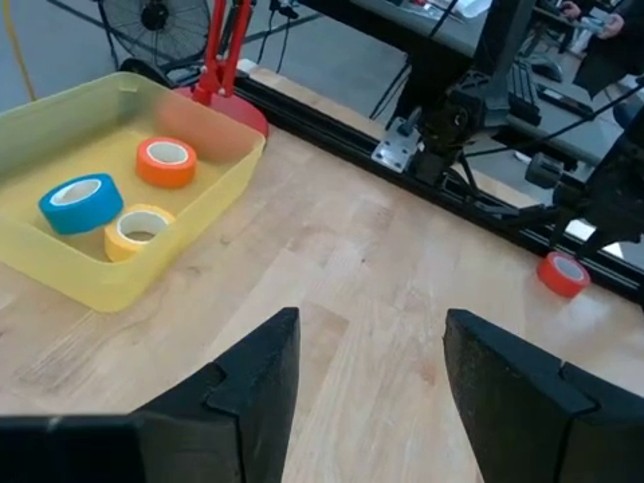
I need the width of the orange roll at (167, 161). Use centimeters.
I'd say 6.0 cm.
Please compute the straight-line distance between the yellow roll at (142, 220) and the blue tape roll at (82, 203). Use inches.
Straight line: 2.2 in.
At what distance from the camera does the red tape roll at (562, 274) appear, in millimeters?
The camera is 558 mm from the red tape roll at (562, 274).
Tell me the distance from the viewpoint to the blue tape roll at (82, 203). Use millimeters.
354 mm or so.
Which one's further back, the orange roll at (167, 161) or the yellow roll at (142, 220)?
Looks like the orange roll.
